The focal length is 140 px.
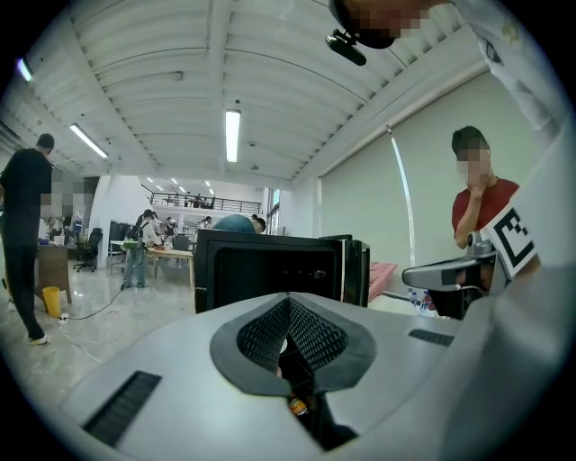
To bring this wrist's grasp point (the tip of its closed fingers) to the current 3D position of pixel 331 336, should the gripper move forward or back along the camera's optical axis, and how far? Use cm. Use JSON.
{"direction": "back", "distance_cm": 4.7}

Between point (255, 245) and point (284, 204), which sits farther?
point (284, 204)

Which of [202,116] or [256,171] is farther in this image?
[256,171]

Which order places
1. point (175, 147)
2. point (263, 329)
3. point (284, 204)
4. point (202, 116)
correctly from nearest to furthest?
point (263, 329), point (202, 116), point (175, 147), point (284, 204)

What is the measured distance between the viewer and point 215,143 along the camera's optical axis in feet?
6.941

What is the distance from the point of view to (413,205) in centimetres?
116.3

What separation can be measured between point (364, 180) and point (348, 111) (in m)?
1.065

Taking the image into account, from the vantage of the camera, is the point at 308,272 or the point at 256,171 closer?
the point at 308,272

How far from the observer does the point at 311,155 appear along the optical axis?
2.664 m

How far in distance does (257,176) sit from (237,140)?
1.698m

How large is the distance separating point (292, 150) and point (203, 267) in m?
2.832

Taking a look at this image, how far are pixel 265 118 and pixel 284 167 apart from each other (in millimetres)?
1470

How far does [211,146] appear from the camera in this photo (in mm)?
2165

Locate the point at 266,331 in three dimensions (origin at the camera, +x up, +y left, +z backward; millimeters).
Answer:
(-69, 14, -77)

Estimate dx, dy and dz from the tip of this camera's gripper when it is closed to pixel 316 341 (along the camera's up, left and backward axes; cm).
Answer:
(-2.0, -1.0, 3.8)

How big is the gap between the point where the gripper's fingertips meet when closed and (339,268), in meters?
0.299

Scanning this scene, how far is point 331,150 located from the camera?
2226mm

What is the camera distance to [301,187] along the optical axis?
3.351 metres

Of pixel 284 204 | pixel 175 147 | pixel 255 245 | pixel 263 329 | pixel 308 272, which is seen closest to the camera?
pixel 263 329

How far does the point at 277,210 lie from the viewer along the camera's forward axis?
4.512 metres

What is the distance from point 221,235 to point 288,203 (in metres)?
3.864

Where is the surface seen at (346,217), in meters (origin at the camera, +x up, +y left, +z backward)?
(0.186, -0.968, -2.152)

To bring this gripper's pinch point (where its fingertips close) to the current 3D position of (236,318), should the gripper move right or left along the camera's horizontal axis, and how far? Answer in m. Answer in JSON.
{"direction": "left", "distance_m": 0.039}

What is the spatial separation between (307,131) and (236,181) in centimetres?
208.9

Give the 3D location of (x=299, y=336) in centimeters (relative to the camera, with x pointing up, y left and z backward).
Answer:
(-8.2, -0.9, -8.8)

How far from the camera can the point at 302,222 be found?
10.383ft

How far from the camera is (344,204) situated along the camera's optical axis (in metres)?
2.211
